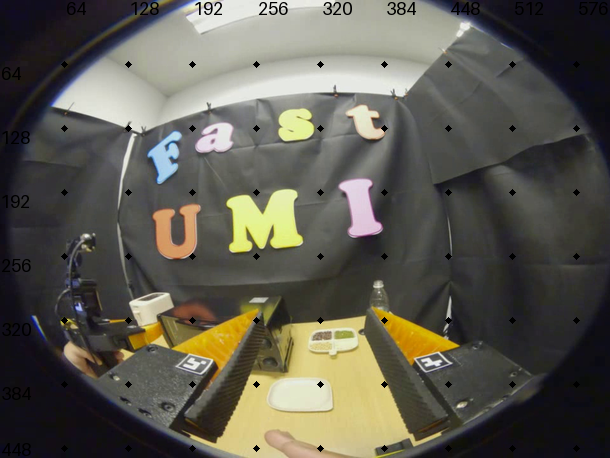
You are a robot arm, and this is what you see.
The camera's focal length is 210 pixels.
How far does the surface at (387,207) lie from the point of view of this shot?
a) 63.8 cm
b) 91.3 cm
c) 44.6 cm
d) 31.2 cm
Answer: b) 91.3 cm
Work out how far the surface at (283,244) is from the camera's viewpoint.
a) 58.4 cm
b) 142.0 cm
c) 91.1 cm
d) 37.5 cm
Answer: c) 91.1 cm
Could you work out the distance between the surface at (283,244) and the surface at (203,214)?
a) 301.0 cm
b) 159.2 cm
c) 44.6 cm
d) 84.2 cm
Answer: c) 44.6 cm
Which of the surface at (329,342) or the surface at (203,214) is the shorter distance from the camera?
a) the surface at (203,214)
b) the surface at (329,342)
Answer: b) the surface at (329,342)
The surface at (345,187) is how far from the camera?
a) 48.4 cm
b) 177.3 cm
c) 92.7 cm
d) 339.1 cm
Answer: c) 92.7 cm
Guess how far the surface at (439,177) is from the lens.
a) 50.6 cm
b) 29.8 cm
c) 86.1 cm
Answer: c) 86.1 cm
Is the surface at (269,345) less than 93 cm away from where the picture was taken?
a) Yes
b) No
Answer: a) Yes
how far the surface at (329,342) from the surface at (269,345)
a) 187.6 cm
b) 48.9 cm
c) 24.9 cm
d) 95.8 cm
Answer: c) 24.9 cm
